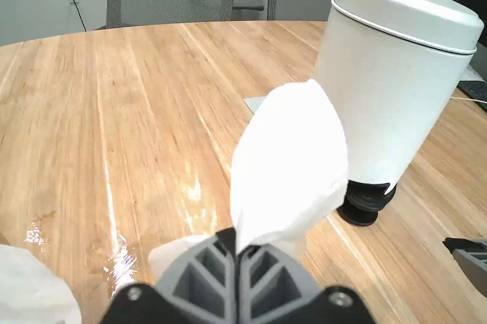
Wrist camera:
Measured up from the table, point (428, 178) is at 0 millimetres.
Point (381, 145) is 111 millimetres above the table.
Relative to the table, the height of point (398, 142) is 118 millimetres.
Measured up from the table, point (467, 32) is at 252 millimetres.
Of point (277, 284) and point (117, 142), point (277, 284) is higher.
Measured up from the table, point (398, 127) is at 139 millimetres.
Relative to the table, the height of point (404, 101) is 171 millimetres.
